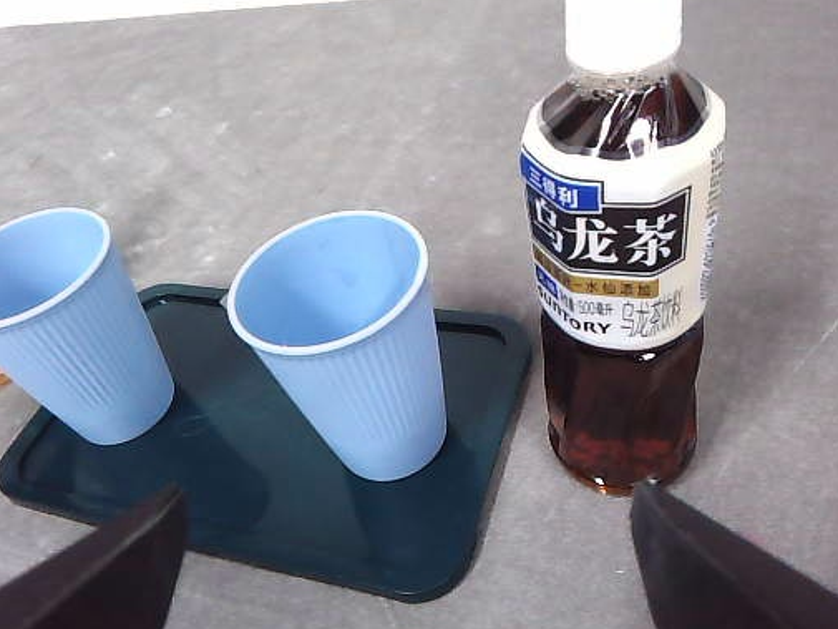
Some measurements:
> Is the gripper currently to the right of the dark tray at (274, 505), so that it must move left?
yes
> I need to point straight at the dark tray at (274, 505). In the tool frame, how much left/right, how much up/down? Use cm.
6.3 cm to the left / 13.2 cm down
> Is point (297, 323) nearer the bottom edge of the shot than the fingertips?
no
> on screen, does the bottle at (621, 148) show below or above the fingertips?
above
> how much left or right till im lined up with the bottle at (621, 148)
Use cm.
5.8 cm to the right
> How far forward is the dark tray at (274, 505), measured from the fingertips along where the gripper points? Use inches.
7.6 in
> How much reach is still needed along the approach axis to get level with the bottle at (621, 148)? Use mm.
106 mm
